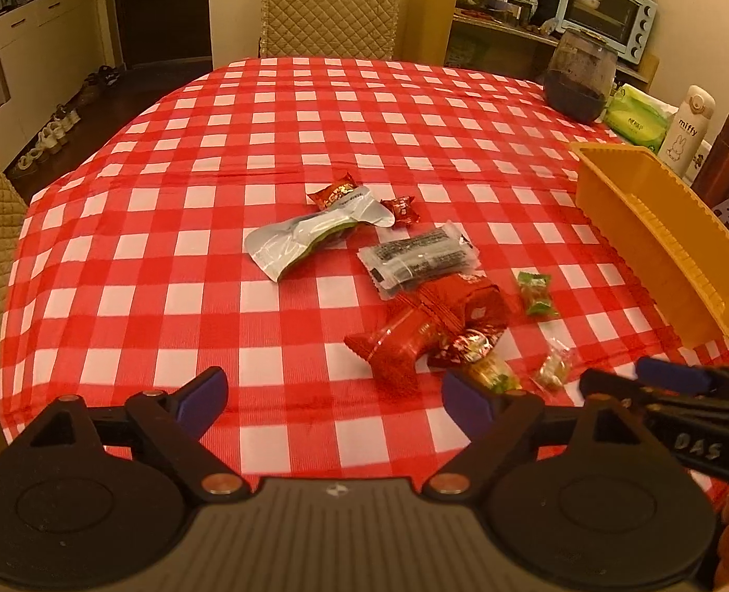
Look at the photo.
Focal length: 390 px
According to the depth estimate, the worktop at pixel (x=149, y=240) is 28.1 centimetres from the camera.
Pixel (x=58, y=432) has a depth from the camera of 6.8 centimetres.
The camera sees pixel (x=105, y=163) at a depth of 33.2 centimetres.
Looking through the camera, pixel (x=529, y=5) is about 93.9 centimetres away.
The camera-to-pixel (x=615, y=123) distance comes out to 59.3 centimetres.
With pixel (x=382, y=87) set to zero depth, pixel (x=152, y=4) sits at 142.1 centimetres.
